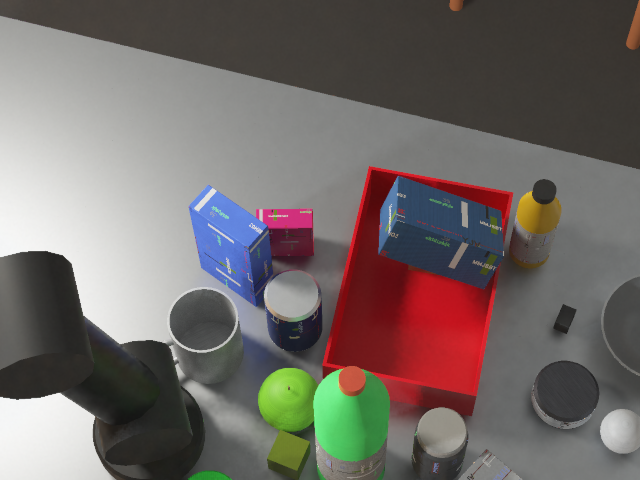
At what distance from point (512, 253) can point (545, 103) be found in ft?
3.43

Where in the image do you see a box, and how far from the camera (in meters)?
(232,244), 1.834 meters

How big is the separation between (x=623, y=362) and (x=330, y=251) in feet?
1.39

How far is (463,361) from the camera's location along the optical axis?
1.92 m

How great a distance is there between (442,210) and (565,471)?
1.219 feet

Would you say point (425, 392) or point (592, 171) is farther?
point (592, 171)

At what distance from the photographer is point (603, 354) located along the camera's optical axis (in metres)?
1.93

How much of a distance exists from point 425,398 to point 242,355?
0.826 feet

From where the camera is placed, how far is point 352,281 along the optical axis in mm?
1980

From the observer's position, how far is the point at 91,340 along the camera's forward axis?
5.081 feet

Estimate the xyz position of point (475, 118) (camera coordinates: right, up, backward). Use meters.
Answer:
(0.318, 0.249, -2.951)

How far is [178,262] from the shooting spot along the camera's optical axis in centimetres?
200.0

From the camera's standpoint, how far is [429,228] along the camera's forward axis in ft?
6.03

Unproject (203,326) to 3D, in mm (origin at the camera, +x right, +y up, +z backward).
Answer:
(-158, -117, -1952)

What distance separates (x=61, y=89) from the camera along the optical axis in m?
2.13

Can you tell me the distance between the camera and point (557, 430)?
188.2 cm

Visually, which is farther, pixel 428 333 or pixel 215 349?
pixel 428 333

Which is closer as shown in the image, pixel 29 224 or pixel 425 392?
pixel 425 392
